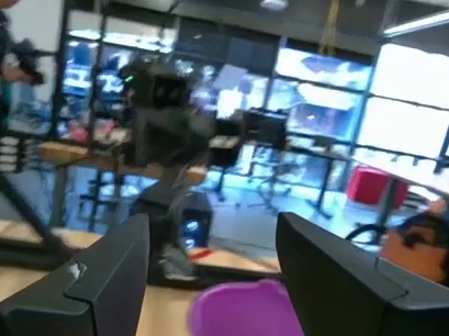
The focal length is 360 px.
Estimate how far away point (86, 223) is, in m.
2.832
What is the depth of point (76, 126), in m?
2.004
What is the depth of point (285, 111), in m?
4.577
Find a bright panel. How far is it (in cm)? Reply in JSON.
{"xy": [437, 95], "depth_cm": 438.7}
